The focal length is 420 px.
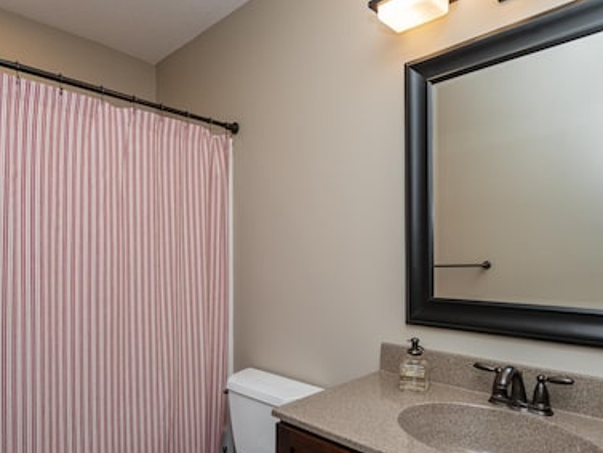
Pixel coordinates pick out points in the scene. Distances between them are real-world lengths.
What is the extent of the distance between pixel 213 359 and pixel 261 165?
93 cm

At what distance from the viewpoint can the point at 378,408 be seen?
1.07 m

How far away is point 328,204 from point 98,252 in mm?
917

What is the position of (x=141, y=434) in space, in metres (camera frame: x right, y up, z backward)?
(-0.67, -0.88, -1.67)

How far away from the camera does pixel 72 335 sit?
1.53 metres

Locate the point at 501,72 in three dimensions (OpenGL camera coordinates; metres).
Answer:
(0.57, 0.43, -1.24)

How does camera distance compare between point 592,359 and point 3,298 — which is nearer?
point 592,359

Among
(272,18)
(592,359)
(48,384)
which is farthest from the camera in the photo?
(272,18)

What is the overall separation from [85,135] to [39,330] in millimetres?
746

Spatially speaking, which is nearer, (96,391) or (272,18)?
(96,391)

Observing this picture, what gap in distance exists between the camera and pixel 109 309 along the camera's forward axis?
1.63m

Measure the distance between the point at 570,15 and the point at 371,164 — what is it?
2.14ft

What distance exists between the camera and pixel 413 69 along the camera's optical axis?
1.39 metres

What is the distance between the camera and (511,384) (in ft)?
3.57

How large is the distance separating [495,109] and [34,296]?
164 cm

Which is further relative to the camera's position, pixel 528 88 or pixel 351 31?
pixel 351 31

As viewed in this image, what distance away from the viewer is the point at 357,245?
152 centimetres

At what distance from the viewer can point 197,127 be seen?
1.95 metres

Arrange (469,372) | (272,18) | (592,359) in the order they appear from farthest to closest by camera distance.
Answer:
(272,18) → (469,372) → (592,359)

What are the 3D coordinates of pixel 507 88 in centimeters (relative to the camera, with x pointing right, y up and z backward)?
(59, 38, -123)

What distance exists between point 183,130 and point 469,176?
1.23 m

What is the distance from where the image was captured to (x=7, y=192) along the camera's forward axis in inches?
56.7

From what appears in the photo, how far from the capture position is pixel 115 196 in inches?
66.3
